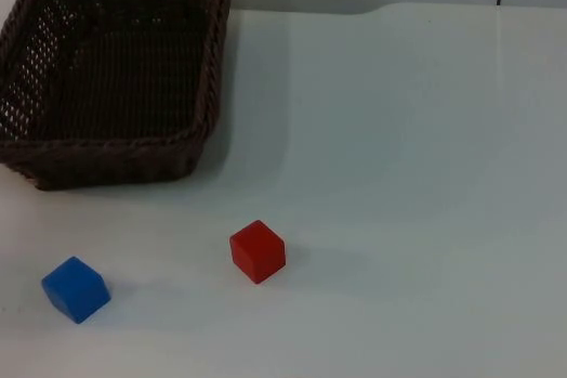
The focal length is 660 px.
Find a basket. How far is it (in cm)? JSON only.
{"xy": [109, 166], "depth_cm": 52.4}
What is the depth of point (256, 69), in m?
0.67
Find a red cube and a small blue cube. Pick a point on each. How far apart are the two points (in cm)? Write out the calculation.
Red cube: at (258, 250), depth ≈ 47.6 cm
Small blue cube: at (76, 289), depth ≈ 45.7 cm
Difference across the image ≈ 12.5 cm
Depth difference = 47.6 - 45.7 = 1.9 cm
Distance = sqrt(difference across the image^2 + depth difference^2) = sqrt(12.5^2 + 1.9^2) = 12.6 cm
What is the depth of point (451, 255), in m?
0.51
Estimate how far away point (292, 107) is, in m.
0.63
